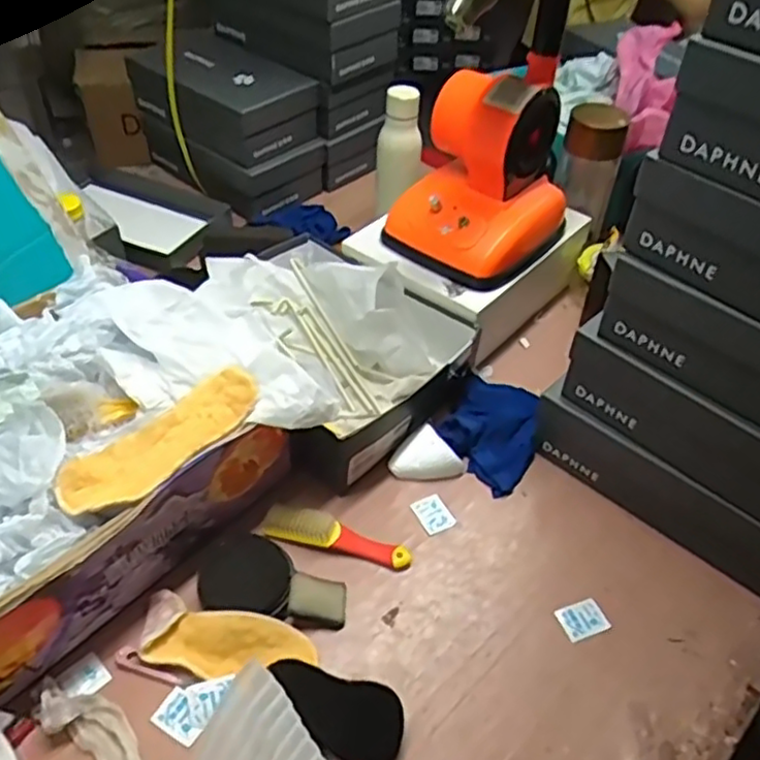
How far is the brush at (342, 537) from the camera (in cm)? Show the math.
Opposite edges: (264, 517), (412, 556)
True span across the view ≈ 16.2 cm
Span in pixels = sqrt((412 - 264)^2 + (556 - 517)^2) = 153 px
Focal length ≈ 720 px
Depth = focal length * true span / span in pixels = 720 * 16.2 / 153 = 76.2 cm
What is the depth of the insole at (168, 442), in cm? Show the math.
Opposite edges: (58, 506), (258, 389)
True span across the view ≈ 21.5 cm
Span in pixels = sqrt((258 - 58)^2 + (506 - 389)^2) = 232 px
Depth = focal length * true span / span in pixels = 720 * 21.5 / 232 = 66.7 cm
